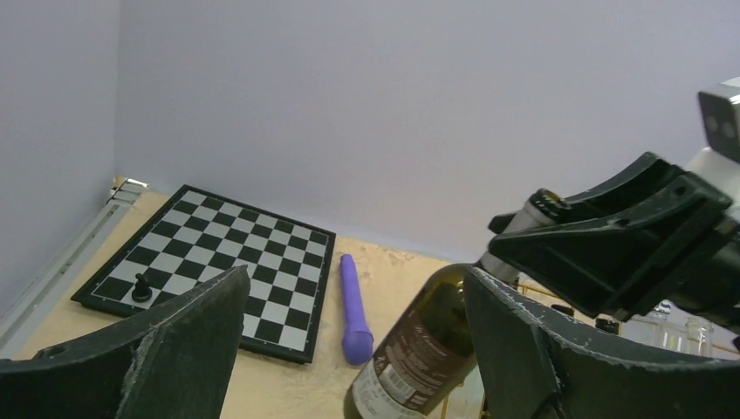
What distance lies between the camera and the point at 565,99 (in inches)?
29.25

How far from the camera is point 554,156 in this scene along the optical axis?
31.92 inches

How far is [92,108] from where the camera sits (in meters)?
0.577

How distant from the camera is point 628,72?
72.5 cm

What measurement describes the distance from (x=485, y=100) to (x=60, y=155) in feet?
2.302

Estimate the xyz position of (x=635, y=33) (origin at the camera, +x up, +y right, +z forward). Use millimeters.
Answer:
(332, 482, 687)

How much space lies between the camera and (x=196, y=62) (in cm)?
63.1

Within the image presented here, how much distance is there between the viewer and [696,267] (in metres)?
0.215

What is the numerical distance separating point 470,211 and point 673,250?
655mm

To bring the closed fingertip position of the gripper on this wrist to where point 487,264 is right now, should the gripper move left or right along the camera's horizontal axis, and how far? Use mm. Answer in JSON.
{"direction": "right", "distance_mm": 84}

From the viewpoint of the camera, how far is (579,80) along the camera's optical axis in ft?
2.375

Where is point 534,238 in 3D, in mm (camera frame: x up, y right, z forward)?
(-16, 100, 235)

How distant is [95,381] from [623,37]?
879mm

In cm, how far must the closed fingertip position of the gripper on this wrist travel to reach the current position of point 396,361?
18.6

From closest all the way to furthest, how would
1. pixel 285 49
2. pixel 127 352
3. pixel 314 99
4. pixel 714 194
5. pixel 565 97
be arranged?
pixel 127 352 → pixel 714 194 → pixel 285 49 → pixel 314 99 → pixel 565 97

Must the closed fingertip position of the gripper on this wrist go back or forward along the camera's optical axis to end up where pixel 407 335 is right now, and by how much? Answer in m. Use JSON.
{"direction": "forward", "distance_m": 0.151}

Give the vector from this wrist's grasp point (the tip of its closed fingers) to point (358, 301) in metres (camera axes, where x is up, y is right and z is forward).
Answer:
(-0.123, -0.021, 0.475)

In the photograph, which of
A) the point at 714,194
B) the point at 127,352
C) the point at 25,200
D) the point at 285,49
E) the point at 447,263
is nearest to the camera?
the point at 127,352

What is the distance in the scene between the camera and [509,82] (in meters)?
0.711

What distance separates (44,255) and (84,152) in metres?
0.166

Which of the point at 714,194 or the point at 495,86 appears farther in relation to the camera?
the point at 495,86

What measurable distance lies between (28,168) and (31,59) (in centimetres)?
13.2

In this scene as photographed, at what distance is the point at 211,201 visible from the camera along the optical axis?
0.719 m

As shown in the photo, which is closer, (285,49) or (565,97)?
(285,49)

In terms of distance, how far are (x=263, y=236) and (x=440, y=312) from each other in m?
0.482

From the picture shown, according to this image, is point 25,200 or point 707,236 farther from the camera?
point 25,200

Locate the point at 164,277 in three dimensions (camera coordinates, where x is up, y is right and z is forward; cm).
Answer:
(-9.3, -30.6, 53.9)
